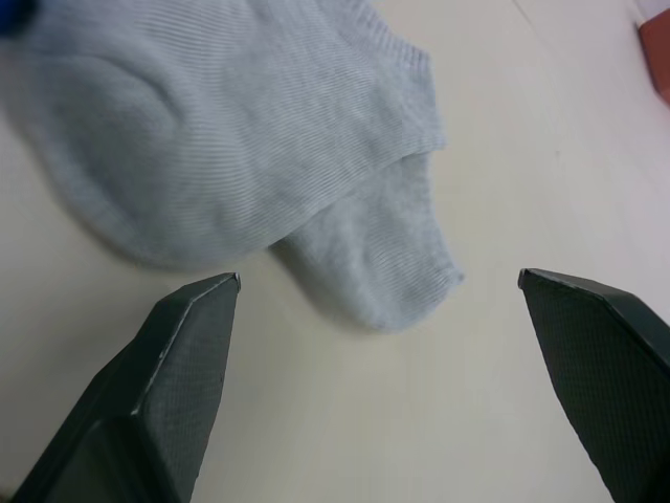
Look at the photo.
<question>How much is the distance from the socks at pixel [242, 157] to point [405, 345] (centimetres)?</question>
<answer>8.3 cm</answer>
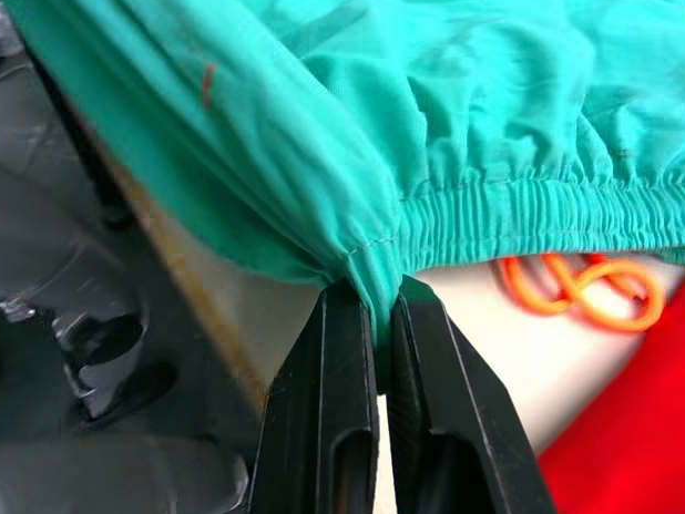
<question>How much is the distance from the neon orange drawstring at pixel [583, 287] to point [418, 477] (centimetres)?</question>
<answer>10.7 cm</answer>
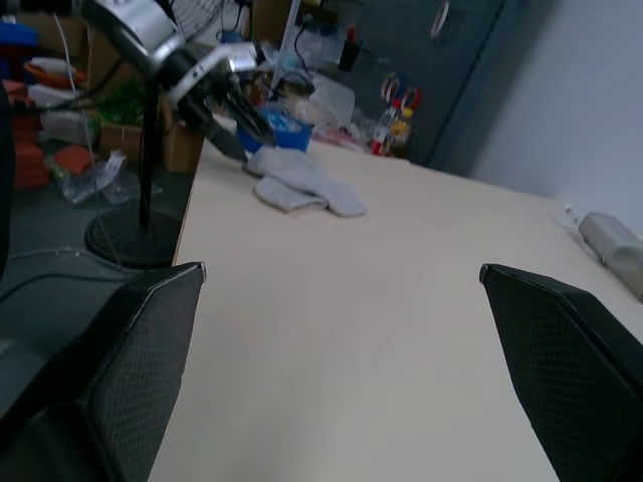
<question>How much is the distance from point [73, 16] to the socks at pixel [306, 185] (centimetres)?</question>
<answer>29.5 cm</answer>
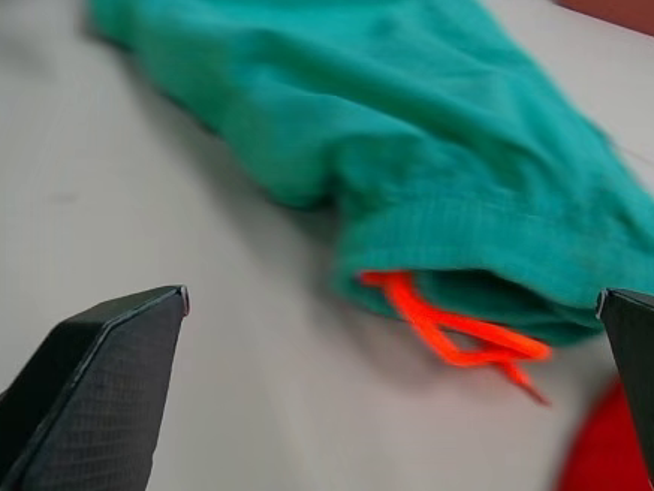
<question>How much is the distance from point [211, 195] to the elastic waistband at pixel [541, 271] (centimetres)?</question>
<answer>14.1 cm</answer>
